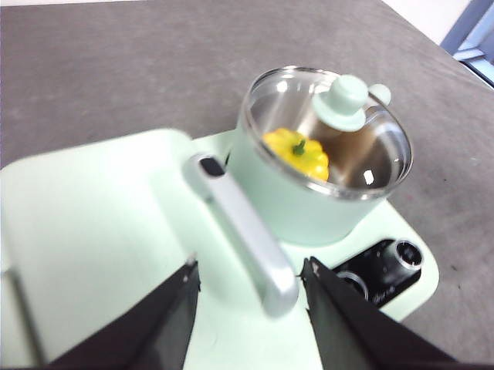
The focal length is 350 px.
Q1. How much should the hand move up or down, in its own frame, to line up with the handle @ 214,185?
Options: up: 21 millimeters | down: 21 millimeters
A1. down: 21 millimeters

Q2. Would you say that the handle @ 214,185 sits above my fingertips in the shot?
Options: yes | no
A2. yes

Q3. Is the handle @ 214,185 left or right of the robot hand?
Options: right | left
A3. left

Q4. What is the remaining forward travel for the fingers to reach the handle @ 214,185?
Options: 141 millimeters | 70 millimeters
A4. 141 millimeters

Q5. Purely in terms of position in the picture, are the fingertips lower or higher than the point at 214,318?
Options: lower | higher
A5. higher

